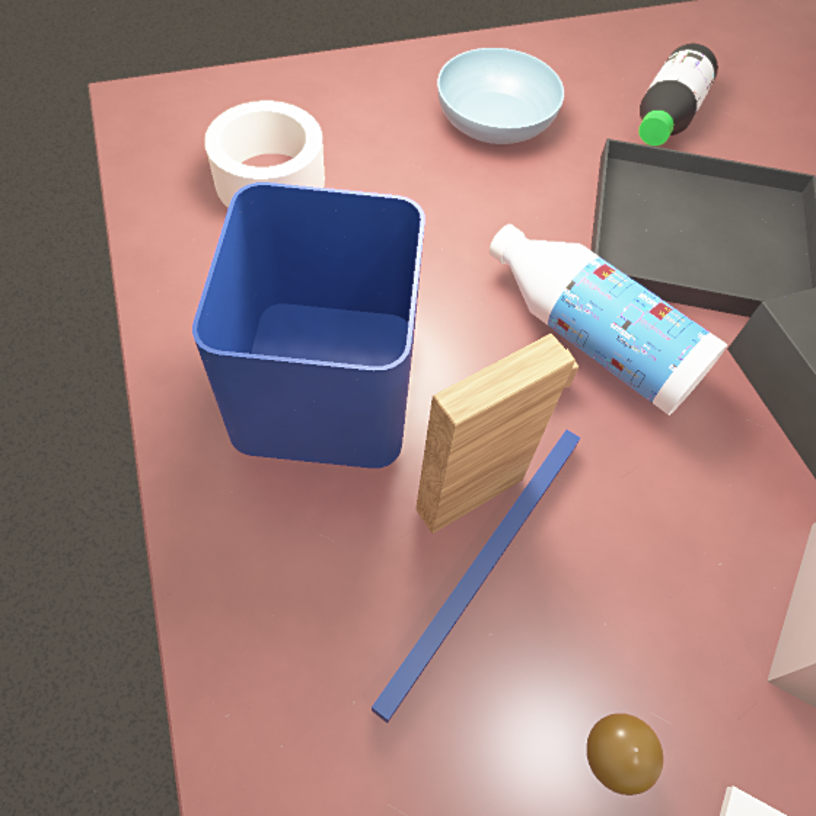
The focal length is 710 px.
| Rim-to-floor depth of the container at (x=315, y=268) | 12.8cm |
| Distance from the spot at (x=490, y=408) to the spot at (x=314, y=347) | 23.8cm |
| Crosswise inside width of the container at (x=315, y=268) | 12.6cm |
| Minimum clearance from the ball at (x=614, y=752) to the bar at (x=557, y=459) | 10.1cm |
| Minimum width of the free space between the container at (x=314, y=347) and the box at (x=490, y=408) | 4.0cm |
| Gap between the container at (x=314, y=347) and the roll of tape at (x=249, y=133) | 9.8cm |
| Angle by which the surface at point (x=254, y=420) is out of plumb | 0° |
